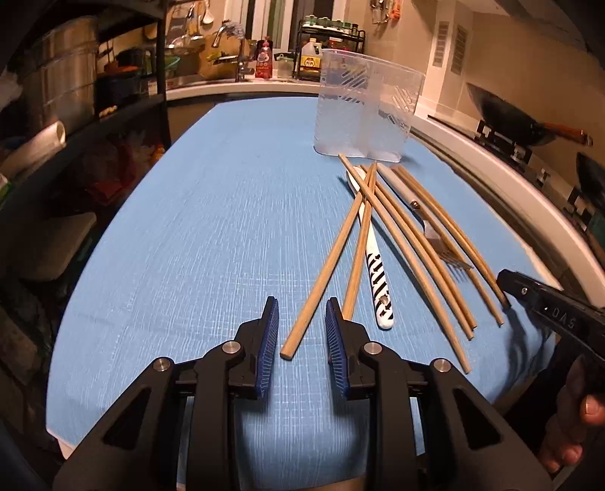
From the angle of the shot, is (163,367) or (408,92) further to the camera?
(408,92)

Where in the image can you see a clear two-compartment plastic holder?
(365,110)

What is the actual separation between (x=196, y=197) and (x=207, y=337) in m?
0.147

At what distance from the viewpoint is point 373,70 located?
0.761 feet

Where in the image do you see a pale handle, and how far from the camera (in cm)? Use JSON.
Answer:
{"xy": [398, 186], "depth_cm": 24.5}

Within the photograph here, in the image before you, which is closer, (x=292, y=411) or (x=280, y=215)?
(x=292, y=411)

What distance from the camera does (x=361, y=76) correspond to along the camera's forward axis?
239mm

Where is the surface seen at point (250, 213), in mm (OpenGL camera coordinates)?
(-45, 28, -196)

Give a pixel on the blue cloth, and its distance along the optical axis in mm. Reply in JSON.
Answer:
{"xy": [208, 226], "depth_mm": 179}

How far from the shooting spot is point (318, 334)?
0.122 m

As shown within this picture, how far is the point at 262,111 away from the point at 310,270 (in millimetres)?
506

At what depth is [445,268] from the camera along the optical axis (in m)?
0.168

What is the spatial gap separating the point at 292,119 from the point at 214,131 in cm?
17.7

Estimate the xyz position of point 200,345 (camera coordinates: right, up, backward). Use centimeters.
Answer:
(-5.5, -5.3, -10.8)

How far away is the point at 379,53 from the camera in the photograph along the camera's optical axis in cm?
89.2

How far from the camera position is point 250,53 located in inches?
39.18

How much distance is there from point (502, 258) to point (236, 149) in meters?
0.370

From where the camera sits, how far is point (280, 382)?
100 mm

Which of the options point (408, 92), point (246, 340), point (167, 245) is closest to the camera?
point (246, 340)

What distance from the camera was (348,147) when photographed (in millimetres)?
312
